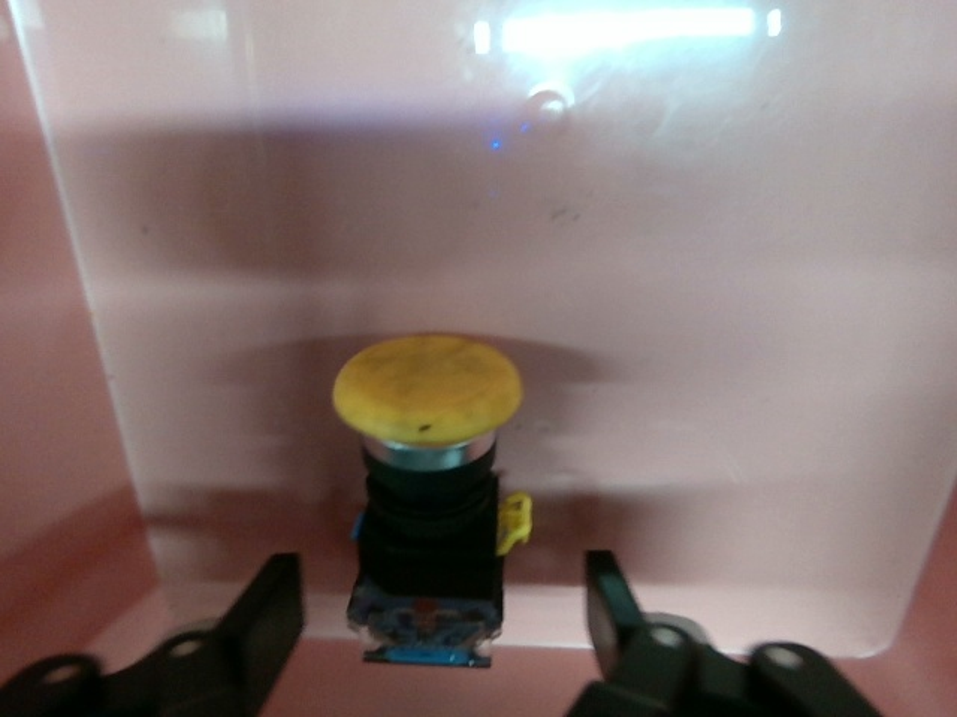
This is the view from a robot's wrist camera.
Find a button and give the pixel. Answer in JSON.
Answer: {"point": [428, 493]}
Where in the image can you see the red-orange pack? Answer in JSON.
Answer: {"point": null}
